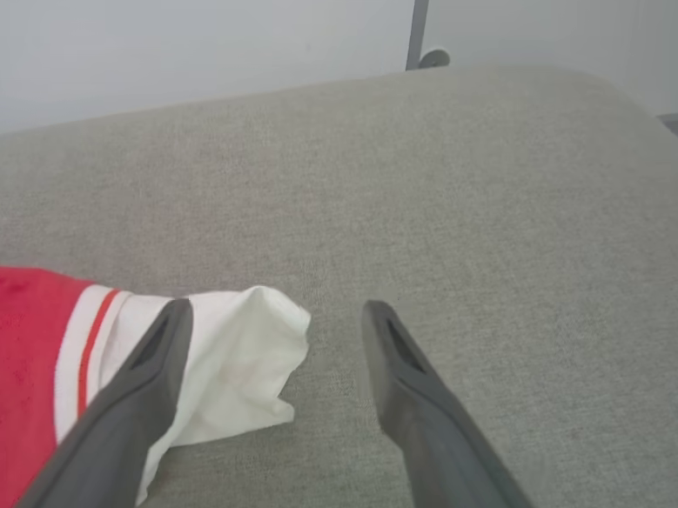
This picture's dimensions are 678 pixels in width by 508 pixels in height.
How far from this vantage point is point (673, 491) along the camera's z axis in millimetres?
185

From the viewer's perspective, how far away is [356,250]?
0.247m

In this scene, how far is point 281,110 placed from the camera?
340 mm

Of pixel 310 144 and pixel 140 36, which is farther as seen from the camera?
pixel 140 36

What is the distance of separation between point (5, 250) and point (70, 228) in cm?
4.1

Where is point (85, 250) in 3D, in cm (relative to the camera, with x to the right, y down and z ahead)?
(-15.1, -0.1, 24.0)

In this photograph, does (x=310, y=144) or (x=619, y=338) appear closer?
(x=619, y=338)

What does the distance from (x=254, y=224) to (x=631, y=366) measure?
0.646 ft

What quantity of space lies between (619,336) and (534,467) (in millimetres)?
81

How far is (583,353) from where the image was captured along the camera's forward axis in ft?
0.715

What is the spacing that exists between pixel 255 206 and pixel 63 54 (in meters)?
0.361

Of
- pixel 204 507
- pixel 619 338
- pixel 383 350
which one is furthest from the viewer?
pixel 619 338

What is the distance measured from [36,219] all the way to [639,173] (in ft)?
1.280

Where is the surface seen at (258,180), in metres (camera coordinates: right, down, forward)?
(-0.053, -0.049, 0.281)

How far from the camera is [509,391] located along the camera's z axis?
20.4cm

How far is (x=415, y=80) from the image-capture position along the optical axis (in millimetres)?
374

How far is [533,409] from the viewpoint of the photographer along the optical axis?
200 mm

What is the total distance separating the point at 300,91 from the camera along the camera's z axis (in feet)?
1.191

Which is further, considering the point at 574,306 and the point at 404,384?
the point at 574,306

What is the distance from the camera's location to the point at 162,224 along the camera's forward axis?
0.253 metres

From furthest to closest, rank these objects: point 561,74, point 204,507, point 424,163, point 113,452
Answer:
point 561,74 → point 424,163 → point 204,507 → point 113,452

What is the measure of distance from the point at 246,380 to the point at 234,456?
3.3cm

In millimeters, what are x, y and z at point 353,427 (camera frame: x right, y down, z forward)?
(6, 74, 191)
